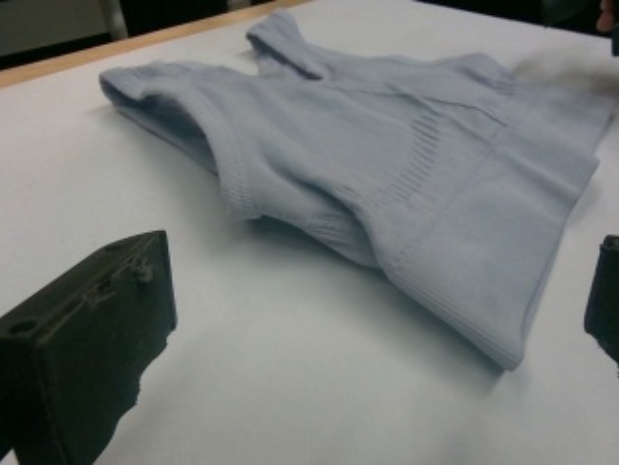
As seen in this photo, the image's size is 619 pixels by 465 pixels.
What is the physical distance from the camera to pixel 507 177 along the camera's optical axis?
23.5 cm

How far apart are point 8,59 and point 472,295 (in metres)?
2.137

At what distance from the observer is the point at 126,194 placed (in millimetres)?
248

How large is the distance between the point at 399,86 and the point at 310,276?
0.628ft

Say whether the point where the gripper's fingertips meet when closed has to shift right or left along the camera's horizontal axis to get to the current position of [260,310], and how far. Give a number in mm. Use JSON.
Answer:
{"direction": "left", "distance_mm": 39}

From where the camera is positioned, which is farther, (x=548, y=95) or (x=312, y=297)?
(x=548, y=95)

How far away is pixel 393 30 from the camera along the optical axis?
0.500 meters

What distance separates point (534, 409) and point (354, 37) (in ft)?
1.423

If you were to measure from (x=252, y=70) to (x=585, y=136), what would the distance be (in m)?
0.284

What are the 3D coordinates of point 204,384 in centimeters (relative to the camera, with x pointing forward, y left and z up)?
(15.8, 3.9, -5.6)

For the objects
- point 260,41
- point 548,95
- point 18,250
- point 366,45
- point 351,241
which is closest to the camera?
point 351,241

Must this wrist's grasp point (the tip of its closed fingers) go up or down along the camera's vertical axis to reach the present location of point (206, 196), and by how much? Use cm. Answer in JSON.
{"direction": "up", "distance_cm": 2.8}

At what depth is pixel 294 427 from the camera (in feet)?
0.475

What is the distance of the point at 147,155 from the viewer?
0.279m

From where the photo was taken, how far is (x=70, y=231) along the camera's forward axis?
8.80 inches

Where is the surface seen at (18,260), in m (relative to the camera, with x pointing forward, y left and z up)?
(0.209, 0.138, -0.013)

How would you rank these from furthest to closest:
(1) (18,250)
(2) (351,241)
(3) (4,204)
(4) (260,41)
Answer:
(4) (260,41), (3) (4,204), (1) (18,250), (2) (351,241)

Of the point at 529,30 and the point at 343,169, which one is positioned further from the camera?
the point at 529,30

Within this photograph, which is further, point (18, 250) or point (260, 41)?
point (260, 41)

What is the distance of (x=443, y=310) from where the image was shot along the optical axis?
158 mm

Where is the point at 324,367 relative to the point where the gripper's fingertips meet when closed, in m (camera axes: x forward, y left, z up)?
(0.049, 0.012, -0.044)

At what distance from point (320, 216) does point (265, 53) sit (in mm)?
275

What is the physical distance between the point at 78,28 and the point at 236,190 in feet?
6.816

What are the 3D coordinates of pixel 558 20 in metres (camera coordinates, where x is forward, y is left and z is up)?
(0.355, -0.221, 0.188)

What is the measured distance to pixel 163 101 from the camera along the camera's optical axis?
272 mm

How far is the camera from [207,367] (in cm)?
16.4

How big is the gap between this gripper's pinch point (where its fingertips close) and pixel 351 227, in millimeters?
74
